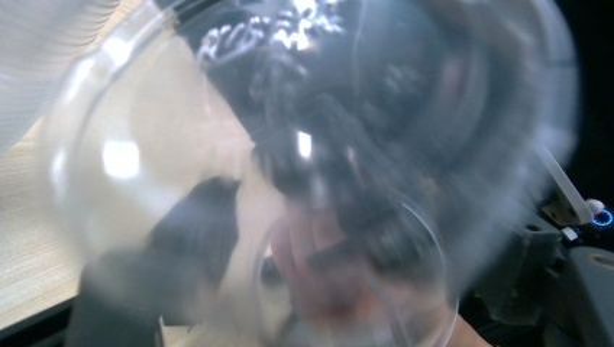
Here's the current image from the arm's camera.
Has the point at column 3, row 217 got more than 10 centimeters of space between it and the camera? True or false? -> True
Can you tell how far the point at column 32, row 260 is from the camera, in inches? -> It's 6.7 inches away.
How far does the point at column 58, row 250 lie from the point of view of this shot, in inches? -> Somewhere near 7.2 inches.
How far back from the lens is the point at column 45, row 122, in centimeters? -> Around 22.0 centimeters.
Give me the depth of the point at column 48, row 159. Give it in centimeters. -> Estimated at 20.6 centimeters.
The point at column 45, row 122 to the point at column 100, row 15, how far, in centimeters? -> Straight line: 14.0 centimeters.
